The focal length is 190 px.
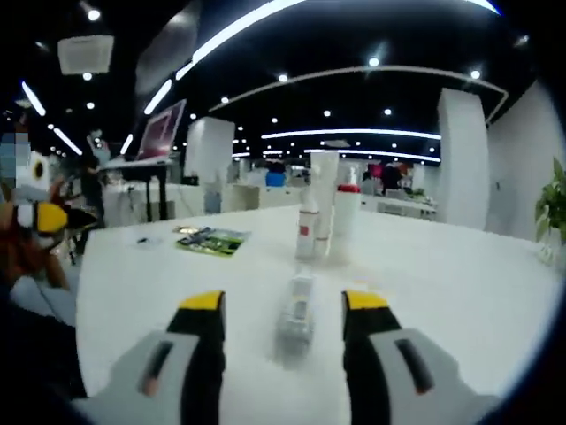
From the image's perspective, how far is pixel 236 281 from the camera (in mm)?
231

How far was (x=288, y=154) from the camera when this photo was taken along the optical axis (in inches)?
213.64

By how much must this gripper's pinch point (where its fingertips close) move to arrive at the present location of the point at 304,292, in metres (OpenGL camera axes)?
(0.008, -0.022, -0.036)

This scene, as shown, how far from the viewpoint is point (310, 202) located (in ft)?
0.971

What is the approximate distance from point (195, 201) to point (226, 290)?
2006 mm

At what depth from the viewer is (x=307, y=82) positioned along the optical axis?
2835 millimetres

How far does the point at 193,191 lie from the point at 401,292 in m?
2.117

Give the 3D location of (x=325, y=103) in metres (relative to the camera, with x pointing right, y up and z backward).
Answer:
(0.916, 2.381, -3.515)

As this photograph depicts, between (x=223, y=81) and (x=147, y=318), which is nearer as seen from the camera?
(x=147, y=318)

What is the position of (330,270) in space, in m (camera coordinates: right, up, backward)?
(0.073, -0.094, -0.279)

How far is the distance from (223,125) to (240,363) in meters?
5.251

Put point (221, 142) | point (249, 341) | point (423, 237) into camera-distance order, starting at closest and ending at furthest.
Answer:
point (249, 341) < point (423, 237) < point (221, 142)

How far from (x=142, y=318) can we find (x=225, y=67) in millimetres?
3500

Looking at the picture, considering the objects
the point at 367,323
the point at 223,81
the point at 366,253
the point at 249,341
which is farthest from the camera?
the point at 223,81

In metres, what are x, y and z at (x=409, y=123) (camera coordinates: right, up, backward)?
(3.006, 2.101, -3.317)

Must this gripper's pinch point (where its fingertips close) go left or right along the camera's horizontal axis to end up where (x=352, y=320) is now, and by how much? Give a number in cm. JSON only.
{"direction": "right", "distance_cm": 2.2}

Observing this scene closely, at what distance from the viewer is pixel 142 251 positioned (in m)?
0.264

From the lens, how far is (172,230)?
40.2 centimetres

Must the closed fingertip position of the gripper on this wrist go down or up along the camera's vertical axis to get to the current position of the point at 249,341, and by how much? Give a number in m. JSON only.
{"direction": "down", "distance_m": 0.058}

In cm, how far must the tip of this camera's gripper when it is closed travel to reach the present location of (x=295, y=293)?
4.2

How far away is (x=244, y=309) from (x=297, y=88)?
387.3 cm

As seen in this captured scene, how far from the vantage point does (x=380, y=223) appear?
2.191 feet

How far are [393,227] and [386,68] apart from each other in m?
2.464

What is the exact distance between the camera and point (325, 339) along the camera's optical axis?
13.6 cm

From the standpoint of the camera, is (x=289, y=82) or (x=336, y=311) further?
(x=289, y=82)

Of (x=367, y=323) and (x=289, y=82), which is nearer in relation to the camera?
(x=367, y=323)

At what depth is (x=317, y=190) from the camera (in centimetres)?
30.2
